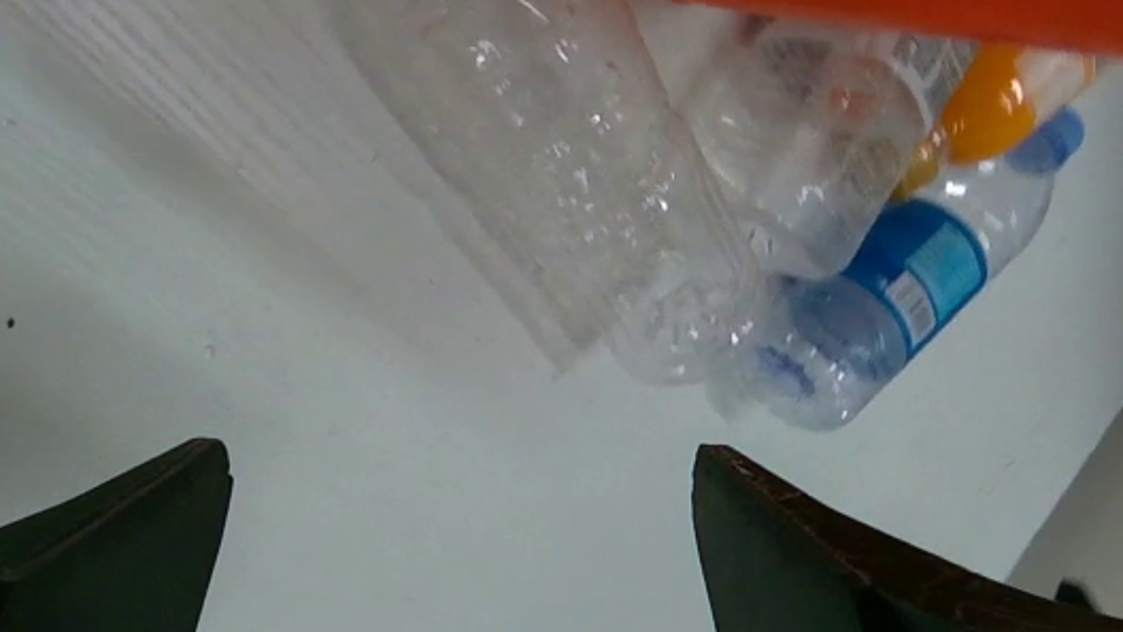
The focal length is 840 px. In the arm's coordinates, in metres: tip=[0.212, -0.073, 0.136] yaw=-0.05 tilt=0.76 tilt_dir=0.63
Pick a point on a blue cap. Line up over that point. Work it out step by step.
Blue cap: pixel (1051, 145)
Going straight down, the gripper lands at: (210, 274)
Error right in the picture ~ 0.411 m
Error up in the picture ~ 0.001 m
Picture right, in the arm's axes = (cos(yaw), sin(yaw)) = (cos(-0.05), sin(-0.05)) = (0.999, -0.050)
Picture up, in the arm's axes = (-sin(yaw), cos(yaw)) = (0.050, 0.999)
Move = error right * picture right + error up * picture up = 0.411 * (0.999, -0.050) + 0.001 * (0.050, 0.999) = (0.411, -0.020) m
New position = tip + move = (0.212, -0.073) + (0.411, -0.020) = (0.623, -0.093) m
Length of the move = sqrt(0.411**2 + (-0.020)**2) = 0.411 m
Lined up before the move (within 0.02 m)? 0.411 >= 0.02, so no
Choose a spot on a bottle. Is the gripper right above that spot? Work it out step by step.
Bottle: pixel (513, 62)
Going straight down, the gripper lands at: (210, 274)
Error right in the picture ~ 0.109 m
Error up in the picture ~ 0.052 m
Picture right, in the arm's axes = (cos(yaw), sin(yaw)) = (cos(-0.05), sin(-0.05)) = (0.999, -0.050)
Picture up, in the arm's axes = (-sin(yaw), cos(yaw)) = (0.050, 0.999)
Move = error right * picture right + error up * picture up = 0.109 * (0.999, -0.050) + 0.052 * (0.050, 0.999) = (0.111, 0.046) m
New position = tip + move = (0.212, -0.073) + (0.111, 0.046) = (0.323, -0.027) m
Length of the move = sqrt(0.111**2 + 0.046**2) = 0.120 m
Lined up (within 0.02 m)? 0.120 >= 0.02, so no
